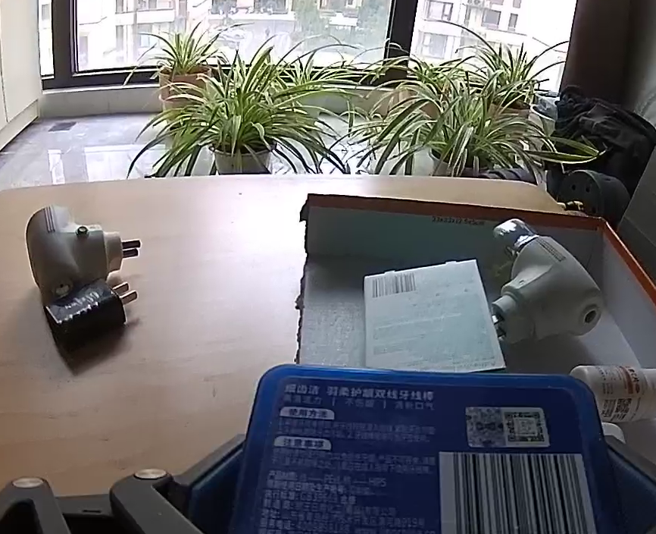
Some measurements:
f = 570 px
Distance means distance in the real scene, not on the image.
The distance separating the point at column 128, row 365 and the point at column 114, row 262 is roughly 3.5 inches.
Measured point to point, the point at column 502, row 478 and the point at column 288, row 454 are 1.8 inches apart.
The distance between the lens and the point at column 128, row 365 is 12.3 inches.
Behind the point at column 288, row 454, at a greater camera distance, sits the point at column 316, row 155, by 45.2 inches.
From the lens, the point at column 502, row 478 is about 4.4 inches away.
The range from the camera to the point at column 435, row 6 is 70.8 inches.
